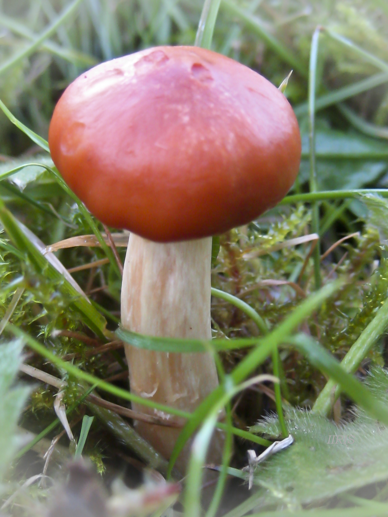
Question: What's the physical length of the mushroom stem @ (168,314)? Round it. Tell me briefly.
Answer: It's about 4 centimeters long.

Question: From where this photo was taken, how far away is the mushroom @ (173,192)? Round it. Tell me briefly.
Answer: Around 9 centimeters.

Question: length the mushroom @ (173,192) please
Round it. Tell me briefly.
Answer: 6 centimeters end to end.

